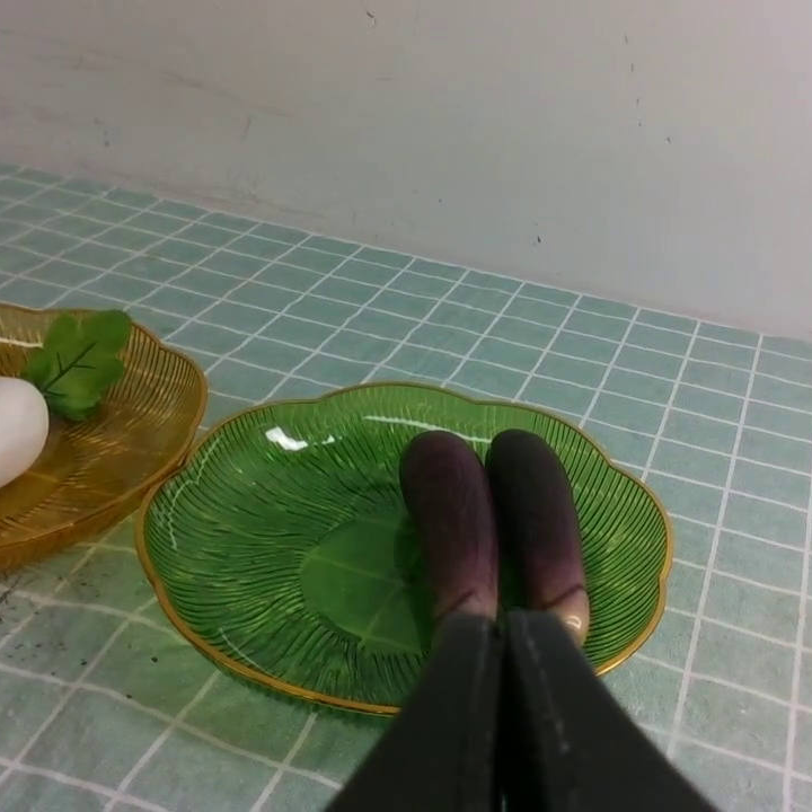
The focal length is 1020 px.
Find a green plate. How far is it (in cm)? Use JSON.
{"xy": [274, 528], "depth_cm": 53.5}
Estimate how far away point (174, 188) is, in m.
0.949
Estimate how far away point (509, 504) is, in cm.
52.1
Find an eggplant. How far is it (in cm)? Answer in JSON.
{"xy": [530, 483], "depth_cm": 52.3}
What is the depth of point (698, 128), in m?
0.765
